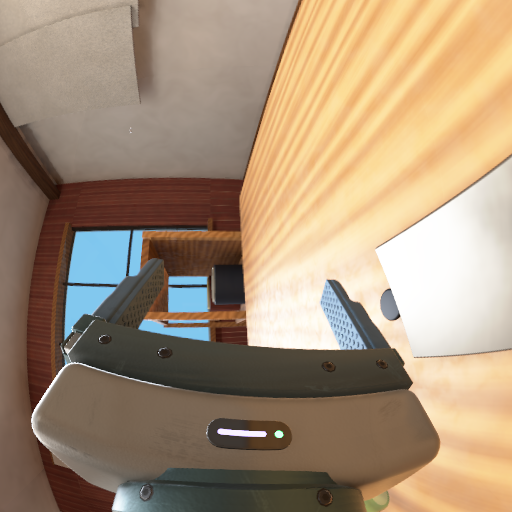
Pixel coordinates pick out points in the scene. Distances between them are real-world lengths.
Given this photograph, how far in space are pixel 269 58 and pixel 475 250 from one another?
8.215 ft

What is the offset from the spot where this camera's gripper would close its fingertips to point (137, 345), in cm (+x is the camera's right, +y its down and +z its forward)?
(-2.8, 0.9, -9.8)

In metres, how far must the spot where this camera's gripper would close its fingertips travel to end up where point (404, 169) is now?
0.237

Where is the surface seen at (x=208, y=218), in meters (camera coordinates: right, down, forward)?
(-0.636, -0.502, 3.181)

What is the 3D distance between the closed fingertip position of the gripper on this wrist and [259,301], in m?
0.834

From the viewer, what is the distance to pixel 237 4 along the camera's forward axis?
121.3 cm

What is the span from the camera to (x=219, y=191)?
135.85 inches

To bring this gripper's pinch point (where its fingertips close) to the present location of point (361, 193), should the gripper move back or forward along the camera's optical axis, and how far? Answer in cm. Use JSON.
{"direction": "forward", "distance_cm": 17.0}

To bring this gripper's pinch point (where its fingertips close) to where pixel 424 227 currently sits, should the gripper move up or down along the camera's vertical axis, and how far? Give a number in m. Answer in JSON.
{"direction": "up", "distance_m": 0.042}

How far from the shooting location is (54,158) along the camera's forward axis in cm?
246.1

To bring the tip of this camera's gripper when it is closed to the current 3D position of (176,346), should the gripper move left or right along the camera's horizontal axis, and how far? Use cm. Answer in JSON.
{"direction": "left", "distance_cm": 1.7}

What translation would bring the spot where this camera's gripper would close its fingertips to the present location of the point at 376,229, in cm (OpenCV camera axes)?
(17.3, -5.4, 14.1)

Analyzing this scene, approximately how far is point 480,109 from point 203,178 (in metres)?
3.645

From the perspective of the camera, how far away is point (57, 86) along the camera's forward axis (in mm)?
1345

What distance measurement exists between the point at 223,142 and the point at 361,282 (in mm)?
3011

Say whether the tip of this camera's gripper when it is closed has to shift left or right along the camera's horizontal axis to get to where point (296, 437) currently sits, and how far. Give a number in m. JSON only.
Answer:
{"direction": "right", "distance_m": 0.017}

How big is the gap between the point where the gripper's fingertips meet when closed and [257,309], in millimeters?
877

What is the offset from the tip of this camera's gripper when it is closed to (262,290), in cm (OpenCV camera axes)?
(3.3, 11.5, 76.8)

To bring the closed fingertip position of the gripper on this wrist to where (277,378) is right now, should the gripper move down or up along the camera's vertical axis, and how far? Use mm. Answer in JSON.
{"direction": "down", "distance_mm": 17}

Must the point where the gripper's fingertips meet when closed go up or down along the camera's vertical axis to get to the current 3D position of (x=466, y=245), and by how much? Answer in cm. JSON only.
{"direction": "up", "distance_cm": 2.6}
